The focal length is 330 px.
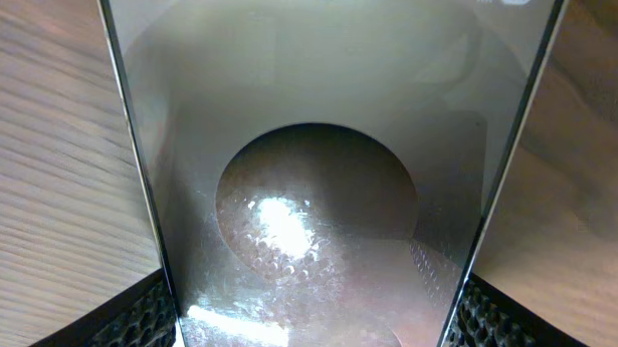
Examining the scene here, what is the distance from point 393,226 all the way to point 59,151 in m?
0.080

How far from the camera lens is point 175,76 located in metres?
0.064

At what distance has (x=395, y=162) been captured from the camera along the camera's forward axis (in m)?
0.071

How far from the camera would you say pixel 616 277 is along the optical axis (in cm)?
9.3

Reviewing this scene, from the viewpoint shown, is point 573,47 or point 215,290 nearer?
point 573,47

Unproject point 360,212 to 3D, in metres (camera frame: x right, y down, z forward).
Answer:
(0.012, 0.009, 0.076)

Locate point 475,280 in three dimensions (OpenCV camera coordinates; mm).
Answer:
(43, 28, 84)

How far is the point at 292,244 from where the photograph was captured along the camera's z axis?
0.264 feet

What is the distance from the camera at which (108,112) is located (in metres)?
0.072

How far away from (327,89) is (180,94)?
0.030 meters

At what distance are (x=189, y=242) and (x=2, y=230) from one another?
0.053 meters

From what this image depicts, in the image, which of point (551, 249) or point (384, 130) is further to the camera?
point (551, 249)

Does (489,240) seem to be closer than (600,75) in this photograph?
No

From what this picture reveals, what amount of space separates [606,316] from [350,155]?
0.337 ft

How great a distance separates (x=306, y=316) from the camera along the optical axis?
89 mm

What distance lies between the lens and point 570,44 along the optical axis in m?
0.064

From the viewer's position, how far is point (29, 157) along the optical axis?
7.8cm

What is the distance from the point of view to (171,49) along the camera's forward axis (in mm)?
62

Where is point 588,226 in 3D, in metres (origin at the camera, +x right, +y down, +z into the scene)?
(0.074, 0.014, 0.084)

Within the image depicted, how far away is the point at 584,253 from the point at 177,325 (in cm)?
11.7
